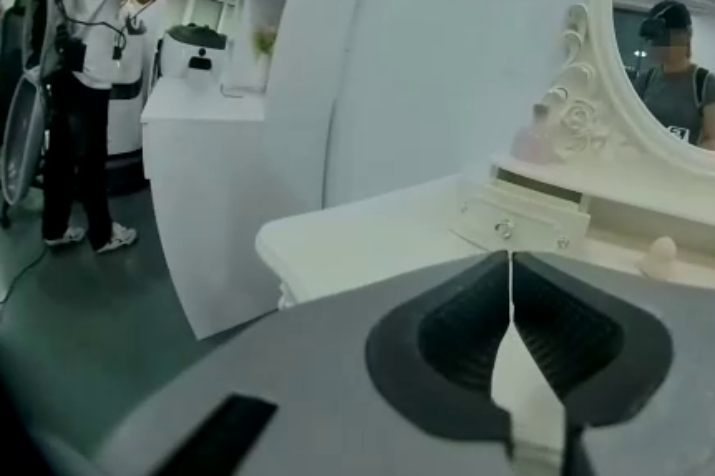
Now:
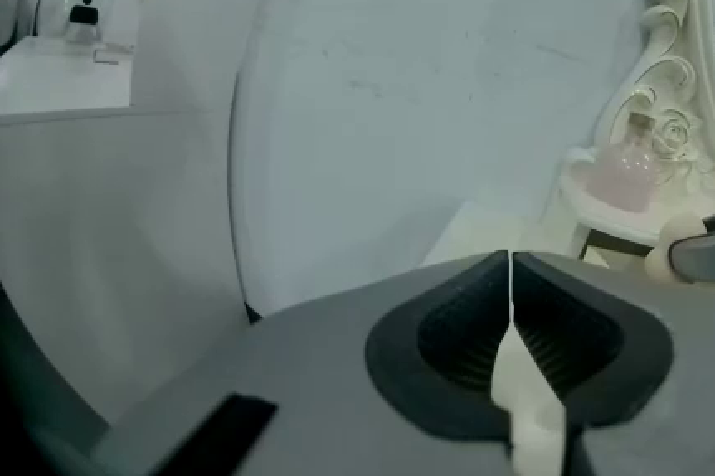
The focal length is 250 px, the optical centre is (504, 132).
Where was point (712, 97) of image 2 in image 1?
[611, 86]
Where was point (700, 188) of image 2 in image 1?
[615, 156]
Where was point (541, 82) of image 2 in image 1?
[502, 94]
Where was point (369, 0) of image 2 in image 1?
[408, 56]
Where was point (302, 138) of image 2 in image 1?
[374, 140]
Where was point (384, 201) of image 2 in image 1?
[418, 175]
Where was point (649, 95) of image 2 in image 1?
[561, 93]
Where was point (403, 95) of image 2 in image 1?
[428, 110]
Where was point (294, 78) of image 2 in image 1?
[369, 104]
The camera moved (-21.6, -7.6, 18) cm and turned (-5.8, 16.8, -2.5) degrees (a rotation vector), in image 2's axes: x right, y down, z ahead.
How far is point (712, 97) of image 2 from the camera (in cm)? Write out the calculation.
Same point in image 1: (611, 86)
Lens distortion: too large to triangulate
Estimated depth ≈ 28.4 cm
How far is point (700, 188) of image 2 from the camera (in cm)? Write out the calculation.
Same point in image 1: (615, 156)
Lens distortion: too large to triangulate
Estimated depth ≈ 30.9 cm
